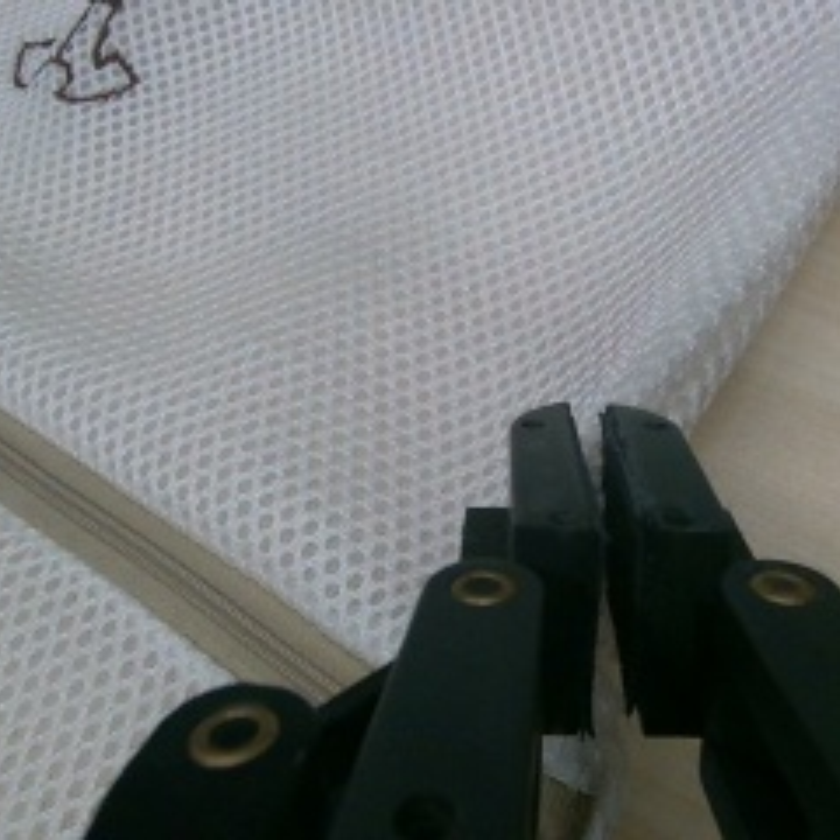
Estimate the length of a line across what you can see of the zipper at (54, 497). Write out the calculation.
Actual span ≈ 1.3 cm
Edge pixels: (35, 524), (81, 462)
Span in the image = √((81 − 35)² + (524 − 462)²) = 77 px
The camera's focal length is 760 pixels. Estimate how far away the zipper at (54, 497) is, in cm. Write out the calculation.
Depth = focal length × actual span / span in the image = 760 × 1.3 / 77 = 12.8 cm
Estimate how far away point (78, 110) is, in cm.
19.4
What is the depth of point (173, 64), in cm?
19.3
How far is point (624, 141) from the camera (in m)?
0.169
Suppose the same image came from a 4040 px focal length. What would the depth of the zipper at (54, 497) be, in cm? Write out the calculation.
Depth = focal length × actual span / span in the image = 4040 × 1.3 / 77 = 68.2 cm
